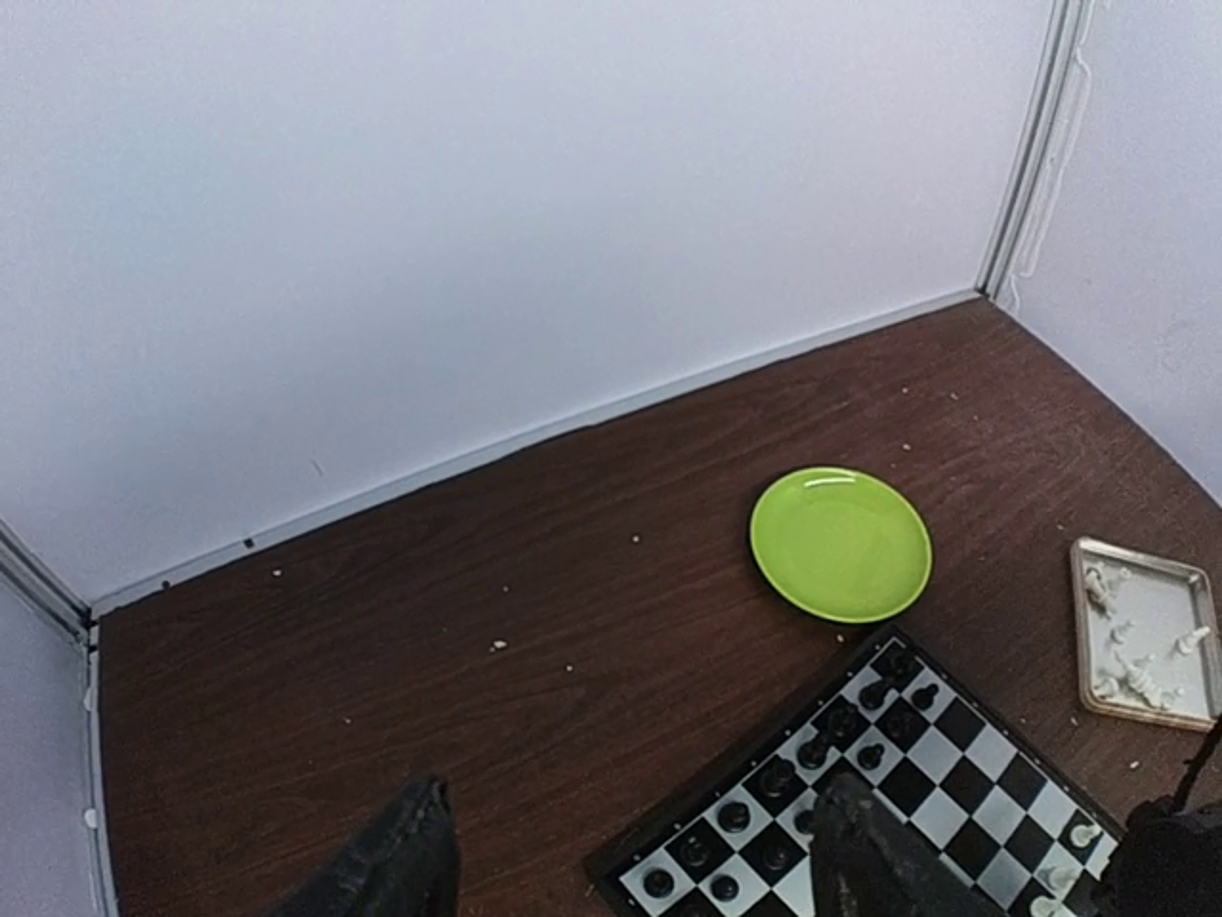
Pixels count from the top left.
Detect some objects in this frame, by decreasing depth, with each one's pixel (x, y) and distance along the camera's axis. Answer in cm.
green plate: [842, 545], 49.9 cm
silver metal tray: [1154, 602], 44.8 cm
black chess piece: [873, 696], 39.1 cm
black chess piece: [841, 721], 38.2 cm
black chess piece: [814, 753], 37.2 cm
black chess piece: [869, 757], 36.6 cm
black chess piece: [778, 776], 36.4 cm
black chess piece: [734, 816], 34.9 cm
black and white chessboard: [736, 843], 34.2 cm
black chess piece: [692, 853], 33.8 cm
black chess piece: [776, 856], 33.2 cm
black chess piece: [657, 883], 32.7 cm
black chess piece: [722, 887], 32.2 cm
white chess piece: [1060, 881], 29.9 cm

